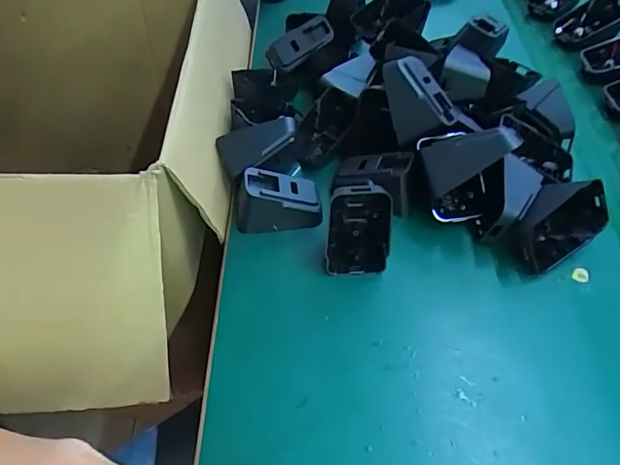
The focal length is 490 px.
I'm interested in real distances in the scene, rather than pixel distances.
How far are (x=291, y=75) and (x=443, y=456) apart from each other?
0.371 metres

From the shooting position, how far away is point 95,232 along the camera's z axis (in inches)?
12.55

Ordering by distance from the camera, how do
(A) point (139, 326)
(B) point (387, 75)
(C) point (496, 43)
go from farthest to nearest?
(C) point (496, 43) > (B) point (387, 75) > (A) point (139, 326)

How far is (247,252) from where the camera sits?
0.379m

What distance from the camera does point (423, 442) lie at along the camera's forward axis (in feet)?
0.932

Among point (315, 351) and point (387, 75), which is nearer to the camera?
point (315, 351)

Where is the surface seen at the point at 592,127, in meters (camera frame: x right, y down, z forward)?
(0.267, -0.099, 0.493)

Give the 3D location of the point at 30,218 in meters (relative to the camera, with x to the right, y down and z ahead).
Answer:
(-0.188, -0.009, 0.312)

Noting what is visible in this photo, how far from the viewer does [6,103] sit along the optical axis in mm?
703

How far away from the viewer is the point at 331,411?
0.295 m

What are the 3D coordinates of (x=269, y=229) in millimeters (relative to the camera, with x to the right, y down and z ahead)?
(-33, -2, 385)

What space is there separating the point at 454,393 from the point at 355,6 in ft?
1.281

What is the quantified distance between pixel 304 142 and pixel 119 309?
20.2 cm

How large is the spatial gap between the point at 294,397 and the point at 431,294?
0.124 metres

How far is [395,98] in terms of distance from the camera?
389 mm

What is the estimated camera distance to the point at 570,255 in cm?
36.5

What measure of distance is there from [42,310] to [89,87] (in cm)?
47.7

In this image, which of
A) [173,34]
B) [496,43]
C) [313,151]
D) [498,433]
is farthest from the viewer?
[173,34]

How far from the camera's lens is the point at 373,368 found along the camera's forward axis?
314 mm

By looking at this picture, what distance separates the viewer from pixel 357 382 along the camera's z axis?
30.7 centimetres

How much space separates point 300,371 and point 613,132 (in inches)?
15.23
